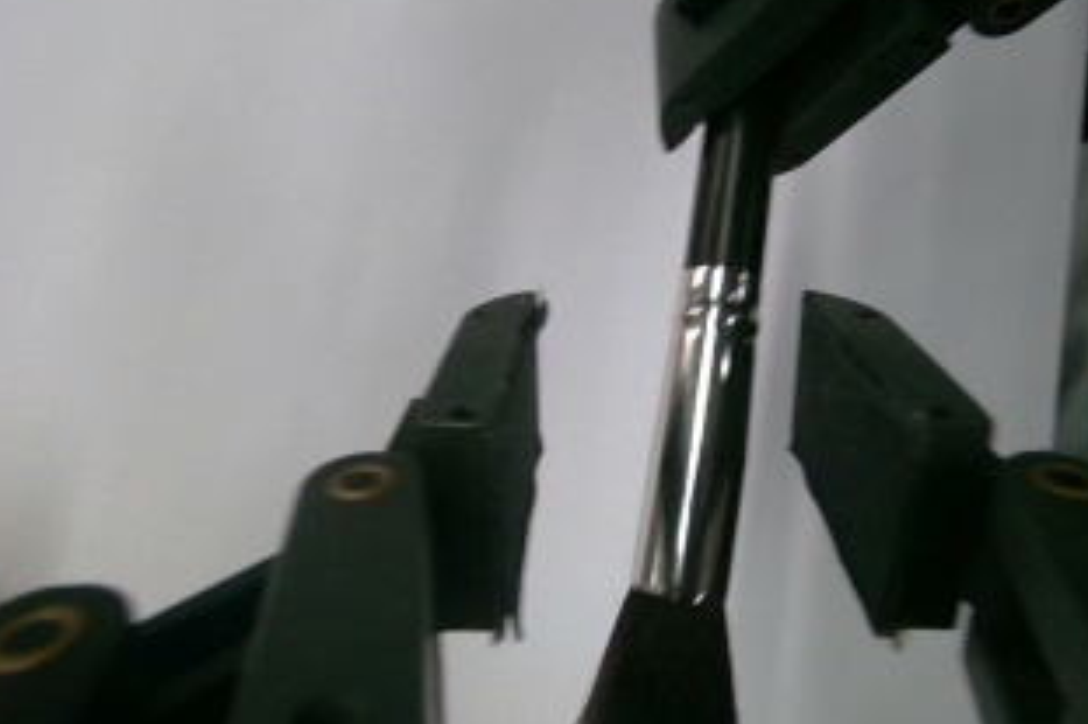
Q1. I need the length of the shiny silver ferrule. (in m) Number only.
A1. 0.044

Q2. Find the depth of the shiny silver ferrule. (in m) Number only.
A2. 0.100

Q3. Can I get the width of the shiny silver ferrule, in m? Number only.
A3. 0.011

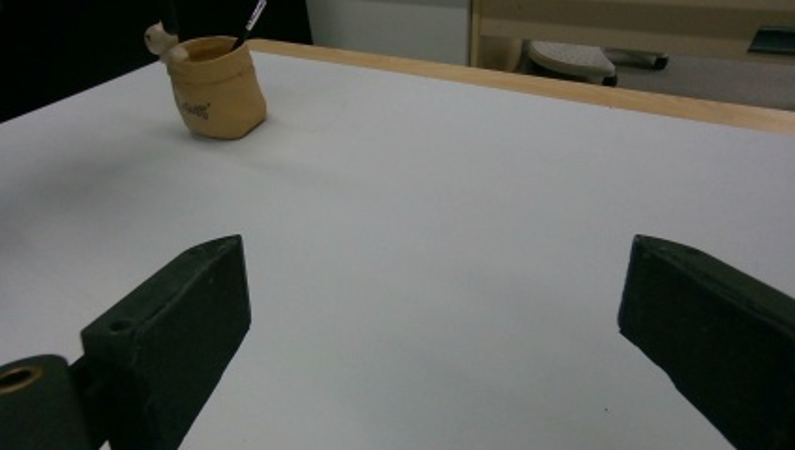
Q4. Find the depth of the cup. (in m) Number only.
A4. 0.369

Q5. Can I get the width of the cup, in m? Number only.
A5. 0.076

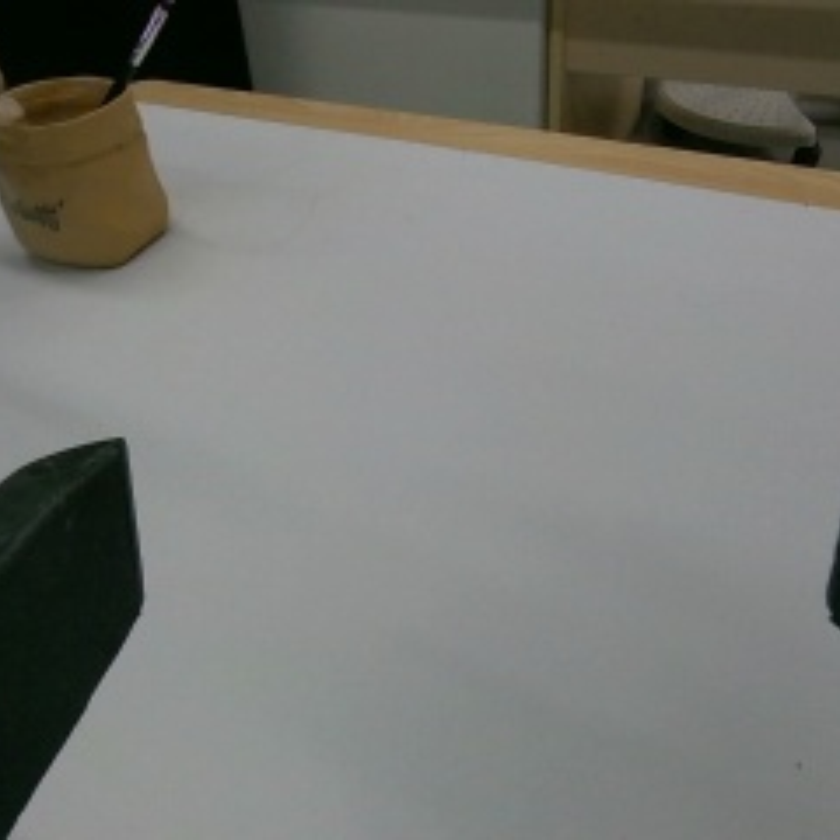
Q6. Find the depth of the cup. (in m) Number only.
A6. 0.374

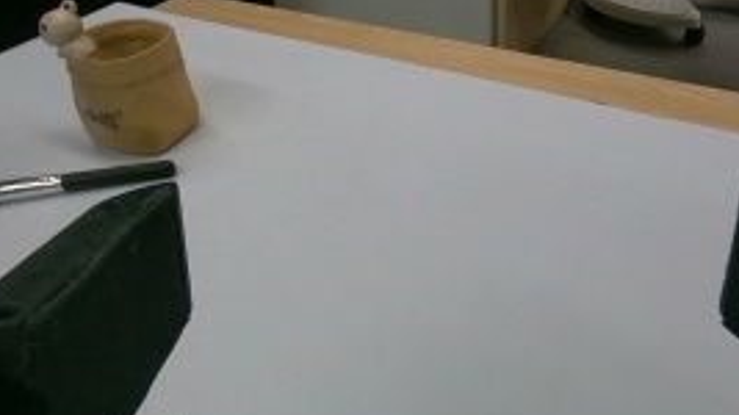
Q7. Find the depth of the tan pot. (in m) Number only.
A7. 0.395

